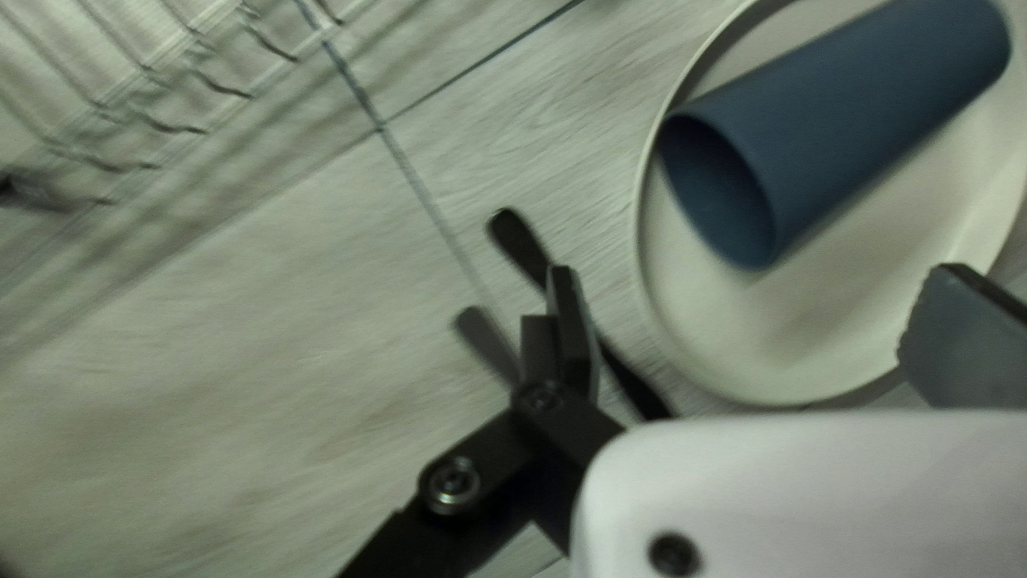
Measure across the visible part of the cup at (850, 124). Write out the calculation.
Physical size ≈ 7.7 cm
Opposite edges: (791, 51), (885, 167)
Size in pixels = √((885 − 791)² + (167 − 51)²) = 149 px
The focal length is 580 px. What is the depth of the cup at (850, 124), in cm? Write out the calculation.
Depth = focal length × physical size / size in pixels = 580 × 7.7 / 149 = 30.0 cm
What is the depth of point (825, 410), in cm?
41.4
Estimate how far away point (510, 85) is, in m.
0.301
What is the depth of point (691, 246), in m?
0.348
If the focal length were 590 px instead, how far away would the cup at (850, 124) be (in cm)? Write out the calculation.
Depth = focal length × physical size / size in pixels = 590 × 7.7 / 149 = 30.5 cm
